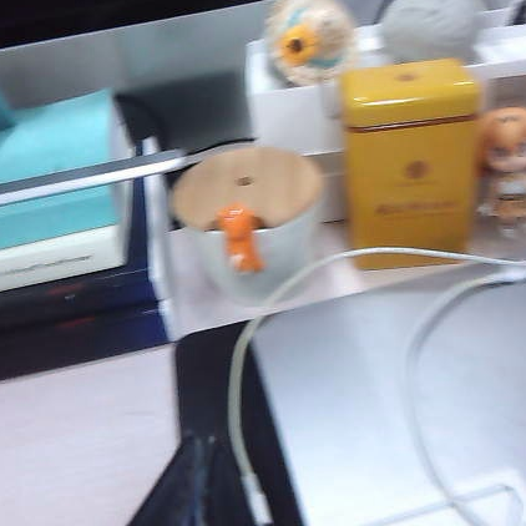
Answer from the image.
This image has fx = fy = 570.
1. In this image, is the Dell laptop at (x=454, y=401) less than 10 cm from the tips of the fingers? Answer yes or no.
no
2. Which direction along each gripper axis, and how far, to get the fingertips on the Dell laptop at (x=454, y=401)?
10.5 cm right, then 14.8 cm down, then 14.1 cm forward
